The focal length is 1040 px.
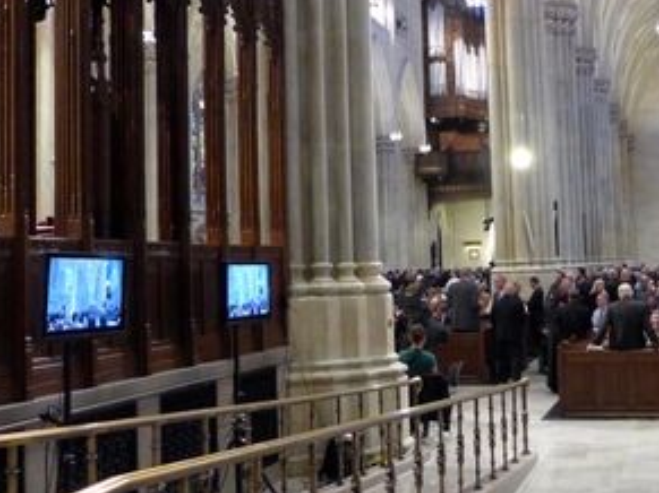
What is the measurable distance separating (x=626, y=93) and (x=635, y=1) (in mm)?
6870

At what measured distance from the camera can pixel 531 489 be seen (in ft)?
28.8

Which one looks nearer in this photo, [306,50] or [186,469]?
[186,469]

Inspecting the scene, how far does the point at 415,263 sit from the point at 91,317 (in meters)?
31.8

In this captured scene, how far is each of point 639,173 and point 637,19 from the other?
8.02 metres

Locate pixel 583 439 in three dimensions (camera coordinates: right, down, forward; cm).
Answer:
(282, 216, 1141)

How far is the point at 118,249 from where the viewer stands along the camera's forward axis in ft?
24.9

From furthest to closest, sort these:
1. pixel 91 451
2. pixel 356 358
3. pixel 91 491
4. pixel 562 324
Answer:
1. pixel 562 324
2. pixel 356 358
3. pixel 91 451
4. pixel 91 491

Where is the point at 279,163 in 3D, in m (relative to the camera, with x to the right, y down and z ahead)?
(-0.46, -0.78, 9.86)

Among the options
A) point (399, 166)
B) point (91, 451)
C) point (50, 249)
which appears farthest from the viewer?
point (399, 166)

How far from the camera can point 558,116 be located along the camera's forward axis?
27.7 meters

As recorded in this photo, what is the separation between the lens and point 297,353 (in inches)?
383

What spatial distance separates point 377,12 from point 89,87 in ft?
83.5

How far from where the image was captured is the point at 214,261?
889 centimetres

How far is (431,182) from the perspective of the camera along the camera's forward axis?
38.7 meters

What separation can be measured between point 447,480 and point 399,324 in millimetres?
8278

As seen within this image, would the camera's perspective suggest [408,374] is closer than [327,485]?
No

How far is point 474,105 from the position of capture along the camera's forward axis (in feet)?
124

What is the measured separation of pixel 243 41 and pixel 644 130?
48.6m

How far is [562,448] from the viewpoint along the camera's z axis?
10.8 meters

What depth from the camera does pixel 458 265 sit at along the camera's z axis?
40.9m

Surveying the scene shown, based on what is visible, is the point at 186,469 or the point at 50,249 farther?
the point at 50,249

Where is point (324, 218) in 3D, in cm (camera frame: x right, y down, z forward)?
(-4, -27, 980)
